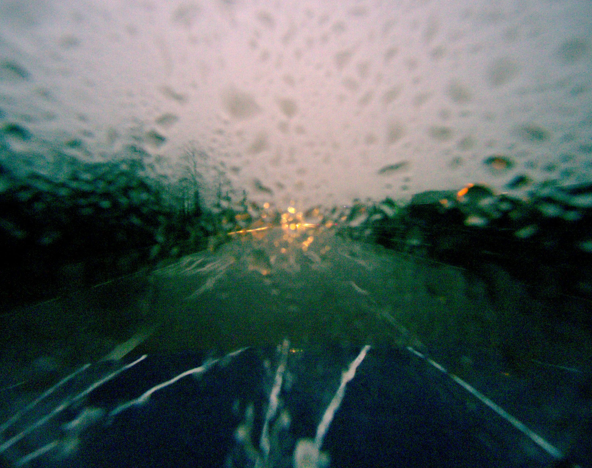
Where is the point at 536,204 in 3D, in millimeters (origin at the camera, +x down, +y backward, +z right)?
(-2717, -22132, 21473)

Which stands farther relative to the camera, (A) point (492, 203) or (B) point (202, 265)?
(A) point (492, 203)

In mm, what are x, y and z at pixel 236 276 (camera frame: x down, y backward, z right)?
(1385, -7938, -1998)

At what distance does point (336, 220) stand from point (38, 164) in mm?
61947

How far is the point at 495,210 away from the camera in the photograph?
79.8 ft

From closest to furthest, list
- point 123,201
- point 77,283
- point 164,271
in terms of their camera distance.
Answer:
point 77,283 → point 164,271 → point 123,201

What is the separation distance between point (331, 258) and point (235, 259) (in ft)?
15.1

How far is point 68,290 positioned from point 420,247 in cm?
1425

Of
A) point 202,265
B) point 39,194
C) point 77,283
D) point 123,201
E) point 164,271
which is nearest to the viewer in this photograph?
point 77,283

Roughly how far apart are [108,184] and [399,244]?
1660 centimetres

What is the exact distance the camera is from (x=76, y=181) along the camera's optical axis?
33.8 metres

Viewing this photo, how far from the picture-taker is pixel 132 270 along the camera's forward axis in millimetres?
10018

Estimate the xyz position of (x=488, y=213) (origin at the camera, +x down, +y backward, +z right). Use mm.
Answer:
(-2152, -25437, 19907)

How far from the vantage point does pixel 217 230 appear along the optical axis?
128ft

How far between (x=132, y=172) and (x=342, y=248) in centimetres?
1218

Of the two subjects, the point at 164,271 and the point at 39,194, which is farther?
the point at 39,194

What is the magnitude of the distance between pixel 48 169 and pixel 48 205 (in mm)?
19091

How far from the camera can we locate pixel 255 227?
76.5 meters

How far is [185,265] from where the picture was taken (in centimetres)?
1050

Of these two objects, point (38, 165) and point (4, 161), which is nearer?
point (38, 165)

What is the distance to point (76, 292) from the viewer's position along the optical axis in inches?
258

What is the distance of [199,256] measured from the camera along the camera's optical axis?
13.5 m

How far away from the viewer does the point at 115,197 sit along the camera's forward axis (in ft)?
40.1
